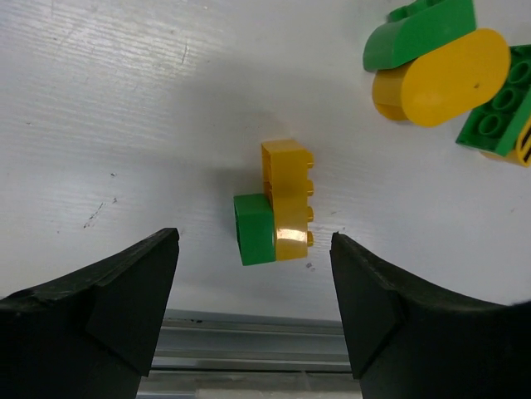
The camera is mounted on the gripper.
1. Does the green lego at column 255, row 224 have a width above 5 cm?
No
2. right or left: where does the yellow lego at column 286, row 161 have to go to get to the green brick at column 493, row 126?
right
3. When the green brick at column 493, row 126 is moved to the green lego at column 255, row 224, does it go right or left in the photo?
left
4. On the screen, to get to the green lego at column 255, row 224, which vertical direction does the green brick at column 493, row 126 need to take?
down
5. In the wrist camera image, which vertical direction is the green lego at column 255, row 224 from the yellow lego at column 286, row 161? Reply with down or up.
down
